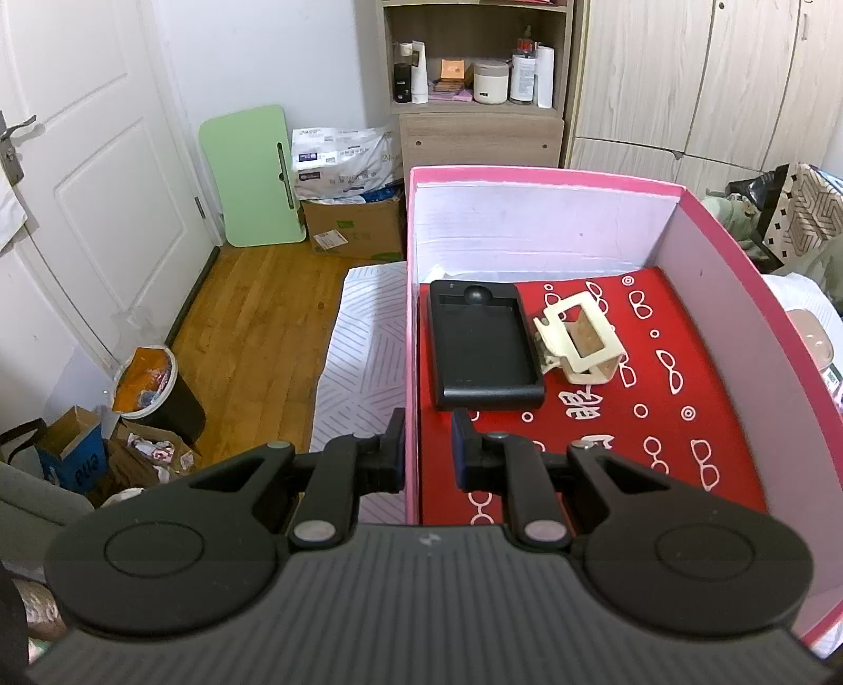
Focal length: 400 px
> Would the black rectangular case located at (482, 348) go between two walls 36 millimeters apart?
No
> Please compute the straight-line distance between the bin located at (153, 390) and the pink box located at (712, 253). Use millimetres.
Just about 1072 millimeters.
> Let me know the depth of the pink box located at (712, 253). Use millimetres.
Depth: 216 millimeters.
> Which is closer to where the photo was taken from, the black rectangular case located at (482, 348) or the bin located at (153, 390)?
The black rectangular case is closest.
